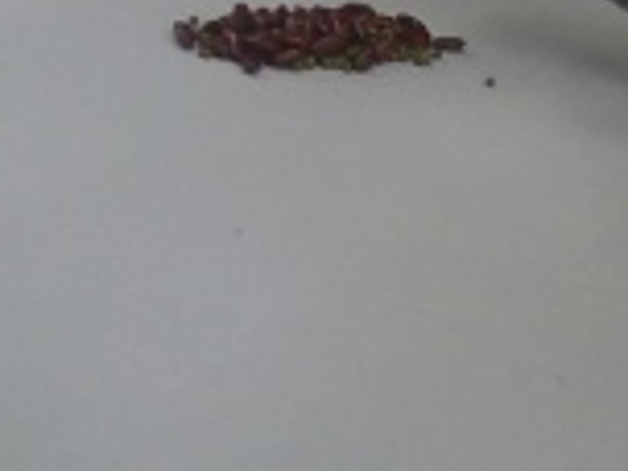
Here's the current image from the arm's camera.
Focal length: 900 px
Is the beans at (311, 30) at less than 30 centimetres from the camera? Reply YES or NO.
NO
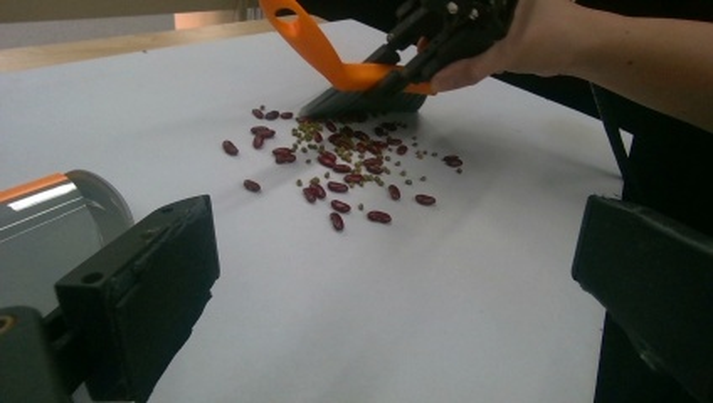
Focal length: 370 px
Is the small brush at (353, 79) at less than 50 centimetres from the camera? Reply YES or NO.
YES
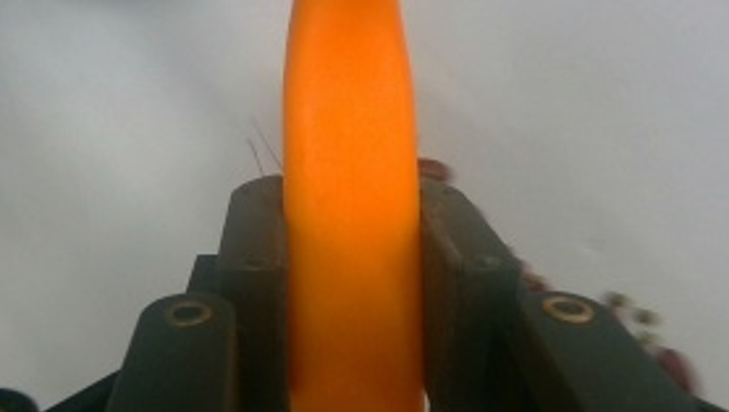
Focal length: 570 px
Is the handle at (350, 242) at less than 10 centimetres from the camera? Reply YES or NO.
YES
